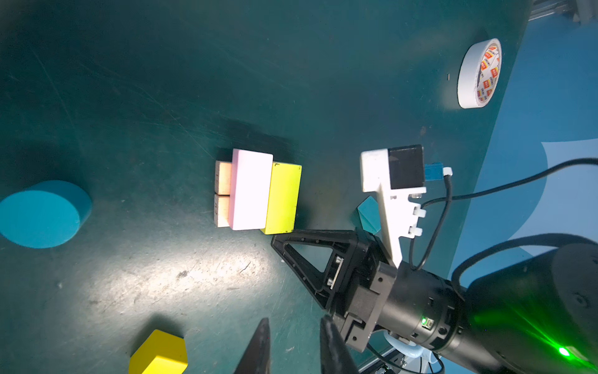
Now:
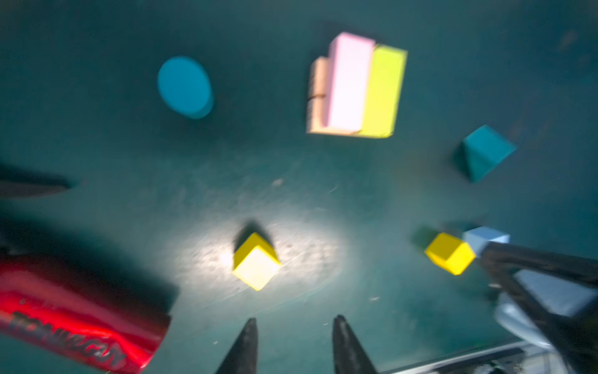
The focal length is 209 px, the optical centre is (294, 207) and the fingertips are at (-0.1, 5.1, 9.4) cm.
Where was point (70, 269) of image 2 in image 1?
out of view
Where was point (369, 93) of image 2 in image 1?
[271, 198]
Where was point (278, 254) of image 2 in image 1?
[187, 345]
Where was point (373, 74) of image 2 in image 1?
[273, 185]
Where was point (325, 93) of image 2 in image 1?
[230, 194]
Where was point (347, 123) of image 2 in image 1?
[251, 226]
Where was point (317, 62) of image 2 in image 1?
[219, 165]
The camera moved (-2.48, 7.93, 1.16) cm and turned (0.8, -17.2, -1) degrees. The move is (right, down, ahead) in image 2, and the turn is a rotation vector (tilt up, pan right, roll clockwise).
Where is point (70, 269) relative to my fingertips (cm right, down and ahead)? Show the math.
Match in image 1: out of view, so can't triangulate
Depth ≈ 15.8 cm
Right of the camera ≈ -17.0 cm
Down from the camera ≈ 4.3 cm
Offset = (right, down, depth) − fingertips = (-17.0, 4.3, 15.8) − (-0.1, 5.1, 9.4) = (-16.9, -0.8, 6.4) cm
Between the fingers? no
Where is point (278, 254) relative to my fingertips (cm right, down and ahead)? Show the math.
Match in image 1: (187, 345)
Lens distortion: small, but non-square pixels can throw off triangulation
Depth ≈ 21.6 cm
Right of the camera ≈ -1.7 cm
Down from the camera ≈ 4.5 cm
Offset = (right, down, depth) − fingertips = (-1.7, 4.5, 21.6) − (-0.1, 5.1, 9.4) = (-1.6, -0.6, 12.2) cm
Between the fingers? no
